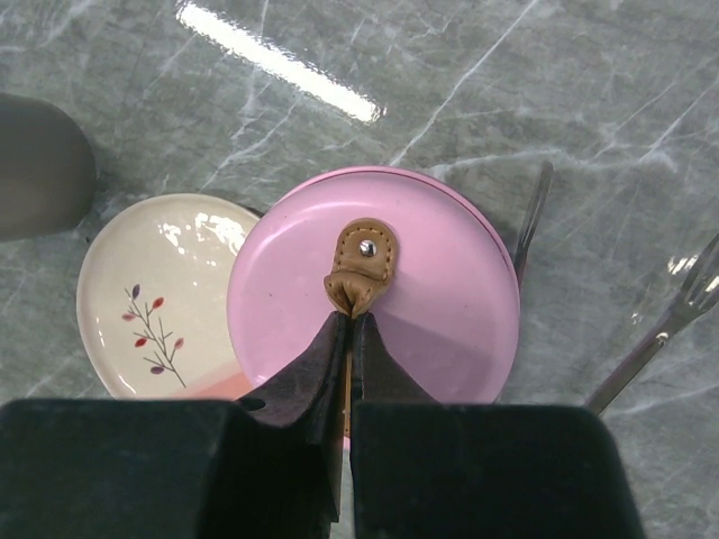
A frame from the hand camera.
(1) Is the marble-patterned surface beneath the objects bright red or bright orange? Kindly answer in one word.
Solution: Grey.
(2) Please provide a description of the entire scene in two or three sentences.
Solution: A dark gripper is positioned above a round pink object with a brown strap, which rests on a grey, marble-patterned surface. To its left are a cream plate decorated with a small branch and, further up, a grey rounded object. A fork and the handle-like end of another metal utensil are visible on the right.
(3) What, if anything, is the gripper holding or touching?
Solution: The gripper is holding a brown strap attached to the round pink object.
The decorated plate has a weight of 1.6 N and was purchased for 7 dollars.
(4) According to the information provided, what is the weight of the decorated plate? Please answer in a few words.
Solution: It is 1.6 N.
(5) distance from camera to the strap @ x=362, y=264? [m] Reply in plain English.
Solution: That's 0.143 metres.
